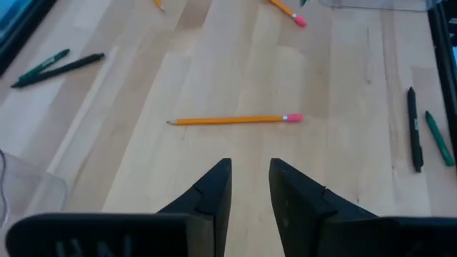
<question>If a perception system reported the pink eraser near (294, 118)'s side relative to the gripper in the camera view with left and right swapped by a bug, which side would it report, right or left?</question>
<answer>Left.</answer>
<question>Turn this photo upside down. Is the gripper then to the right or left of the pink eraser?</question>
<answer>Right.</answer>
